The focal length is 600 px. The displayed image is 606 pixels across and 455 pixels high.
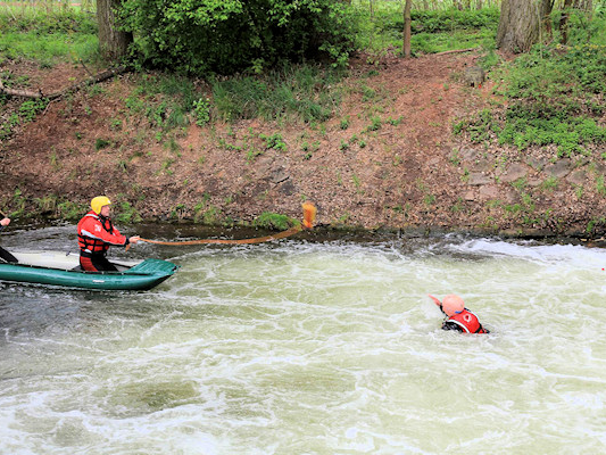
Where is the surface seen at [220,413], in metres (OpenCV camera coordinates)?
(-0.78, 1.75, 5.63)

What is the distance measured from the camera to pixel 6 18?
20068mm

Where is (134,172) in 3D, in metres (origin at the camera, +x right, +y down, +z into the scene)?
(-3.60, -1.18, 12.78)

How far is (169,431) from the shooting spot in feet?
17.5

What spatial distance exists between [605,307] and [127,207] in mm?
8707

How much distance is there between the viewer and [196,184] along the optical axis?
12352 mm

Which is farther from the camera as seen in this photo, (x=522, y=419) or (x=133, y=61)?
(x=133, y=61)

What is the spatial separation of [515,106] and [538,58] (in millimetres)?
1778

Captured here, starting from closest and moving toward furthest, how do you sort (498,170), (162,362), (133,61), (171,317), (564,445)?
(564,445)
(162,362)
(171,317)
(498,170)
(133,61)

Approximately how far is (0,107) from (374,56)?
30.3 feet

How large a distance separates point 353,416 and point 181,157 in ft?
28.4

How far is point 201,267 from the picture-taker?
962 centimetres

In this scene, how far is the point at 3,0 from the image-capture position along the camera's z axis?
2066 cm

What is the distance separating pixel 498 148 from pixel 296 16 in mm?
5658

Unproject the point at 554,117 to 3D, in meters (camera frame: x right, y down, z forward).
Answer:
(5.04, -2.20, 12.05)

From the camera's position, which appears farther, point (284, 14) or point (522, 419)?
point (284, 14)

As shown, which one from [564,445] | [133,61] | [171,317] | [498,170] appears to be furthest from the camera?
[133,61]

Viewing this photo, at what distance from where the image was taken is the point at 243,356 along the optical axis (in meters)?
6.70

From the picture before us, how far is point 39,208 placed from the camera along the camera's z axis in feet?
39.8

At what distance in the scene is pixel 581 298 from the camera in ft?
26.7

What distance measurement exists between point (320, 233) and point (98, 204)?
170 inches

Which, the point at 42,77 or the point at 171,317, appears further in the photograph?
the point at 42,77

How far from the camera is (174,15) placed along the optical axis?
12.2 meters
